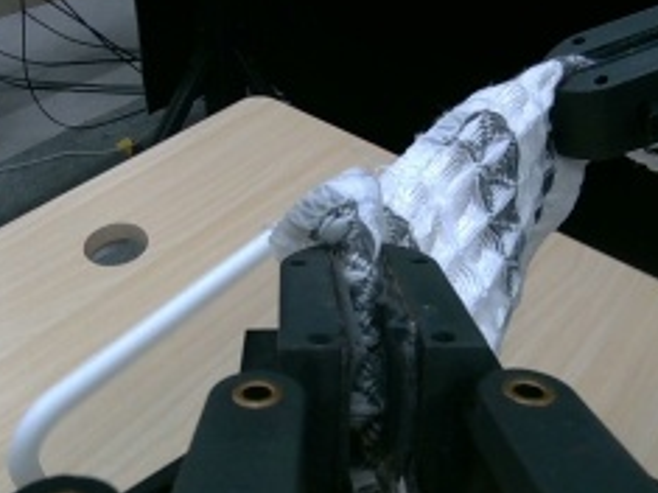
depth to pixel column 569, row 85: 14 cm
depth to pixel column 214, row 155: 56 cm
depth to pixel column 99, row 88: 185 cm
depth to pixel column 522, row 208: 15 cm
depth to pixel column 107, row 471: 33 cm
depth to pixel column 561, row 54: 15 cm
